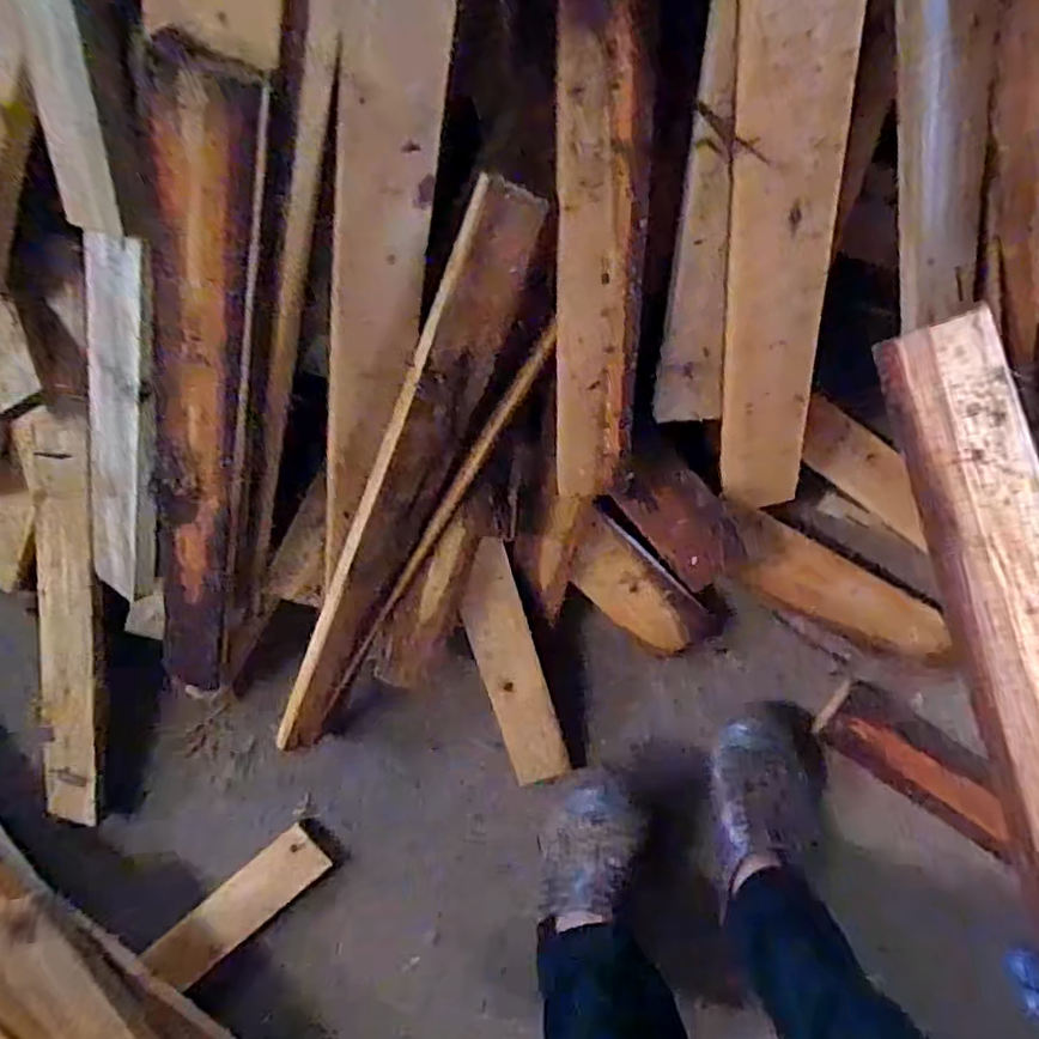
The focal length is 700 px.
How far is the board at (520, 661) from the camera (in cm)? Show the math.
Endpoints: (479, 543), (551, 779)
Actual span ~ 21.0 cm
Span in pixels = sqrt((551 - 479)**2 + (779 - 543)**2) = 247 px
Depth = focal length * actual span / span in pixels = 700 * 21.0 / 247 = 59.5 cm
